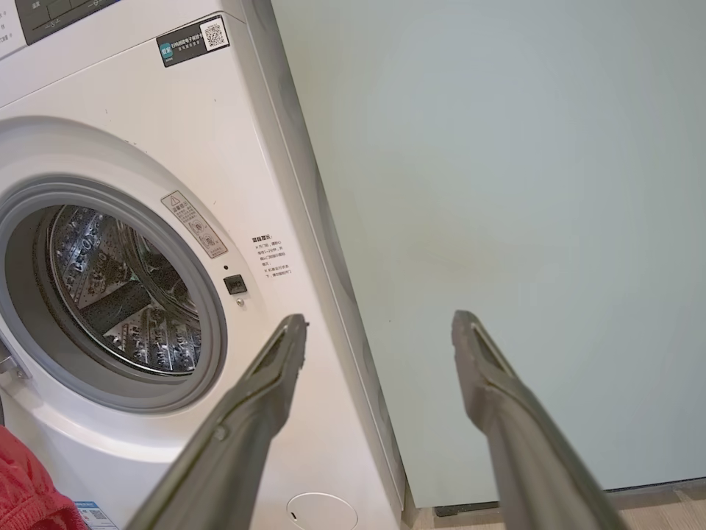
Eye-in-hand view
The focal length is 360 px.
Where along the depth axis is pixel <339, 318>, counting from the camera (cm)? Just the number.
42.7
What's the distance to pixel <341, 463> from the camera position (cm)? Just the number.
50.4
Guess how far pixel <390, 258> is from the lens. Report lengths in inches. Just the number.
15.0
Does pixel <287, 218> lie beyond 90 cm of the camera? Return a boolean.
false
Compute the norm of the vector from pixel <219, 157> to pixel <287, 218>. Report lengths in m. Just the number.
0.087
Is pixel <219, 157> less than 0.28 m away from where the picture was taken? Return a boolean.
false
